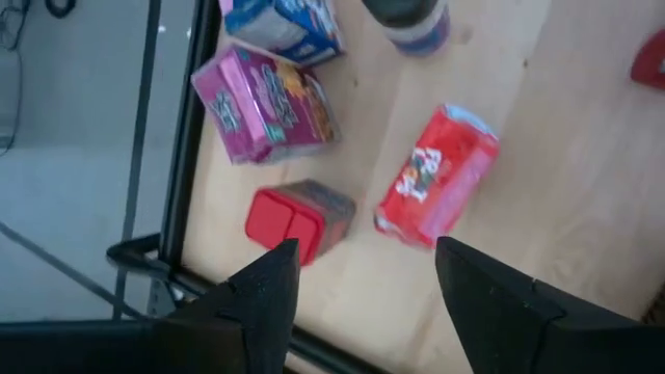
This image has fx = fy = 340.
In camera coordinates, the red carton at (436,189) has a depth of 16 centimetres.
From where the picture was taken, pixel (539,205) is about 26 centimetres away.
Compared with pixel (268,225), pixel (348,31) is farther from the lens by 5 centimetres.
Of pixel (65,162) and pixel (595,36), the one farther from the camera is pixel (65,162).
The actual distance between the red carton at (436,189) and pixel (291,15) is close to 15 centimetres.
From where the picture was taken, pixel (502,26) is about 25 centimetres away.
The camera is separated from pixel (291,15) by 22 centimetres.
